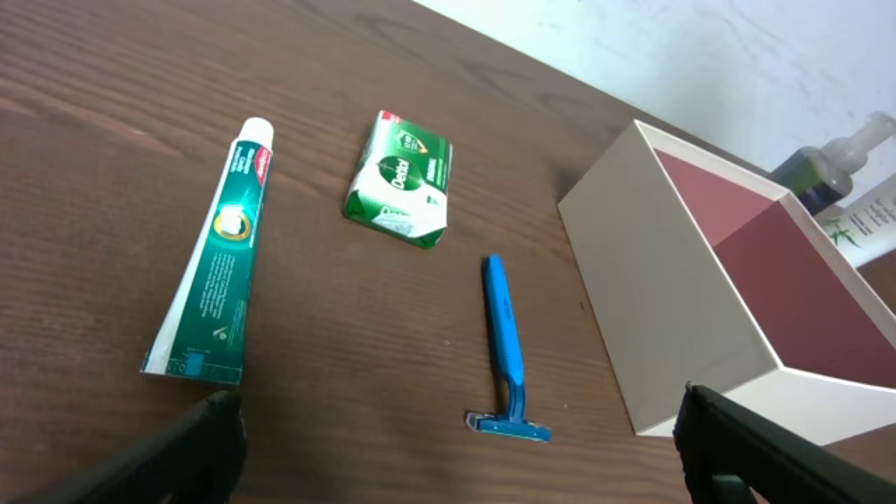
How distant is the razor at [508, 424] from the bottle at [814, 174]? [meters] 0.505 m
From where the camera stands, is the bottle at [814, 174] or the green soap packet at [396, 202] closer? The green soap packet
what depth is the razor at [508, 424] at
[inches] 8.5 in
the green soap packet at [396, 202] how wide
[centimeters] 5.4 cm
